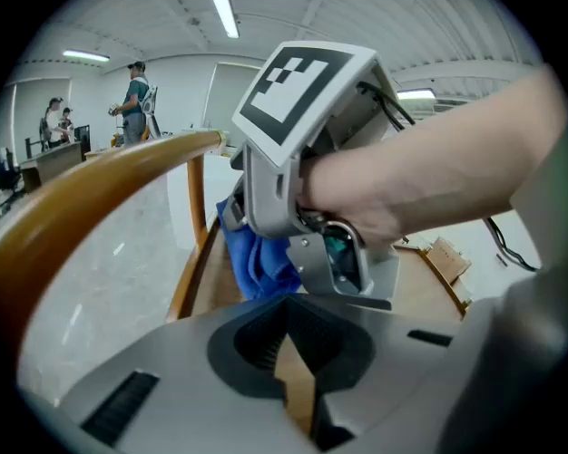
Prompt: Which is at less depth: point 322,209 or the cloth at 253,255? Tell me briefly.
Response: Point 322,209.

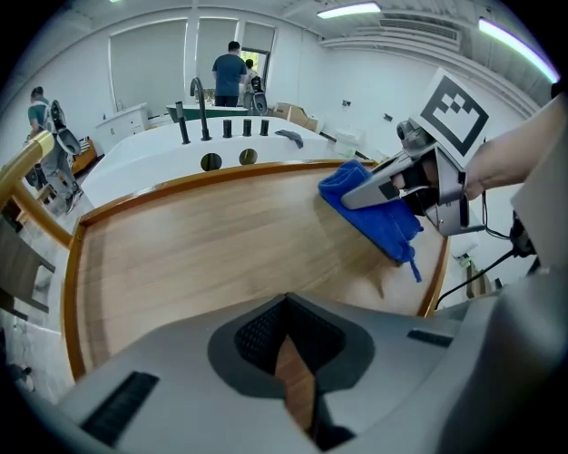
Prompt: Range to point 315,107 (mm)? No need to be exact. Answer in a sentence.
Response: The camera is 3071 millimeters from point 315,107.

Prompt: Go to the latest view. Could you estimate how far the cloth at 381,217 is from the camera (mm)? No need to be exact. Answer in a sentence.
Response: It's 154 millimeters away.

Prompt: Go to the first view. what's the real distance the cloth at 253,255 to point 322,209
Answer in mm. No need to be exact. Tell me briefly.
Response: Close to 79 millimeters.

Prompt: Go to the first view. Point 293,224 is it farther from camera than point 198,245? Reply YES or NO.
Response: NO

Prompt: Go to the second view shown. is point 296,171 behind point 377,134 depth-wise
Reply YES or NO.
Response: NO

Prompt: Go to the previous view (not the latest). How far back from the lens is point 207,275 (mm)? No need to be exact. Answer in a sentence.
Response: Its depth is about 148 millimeters.

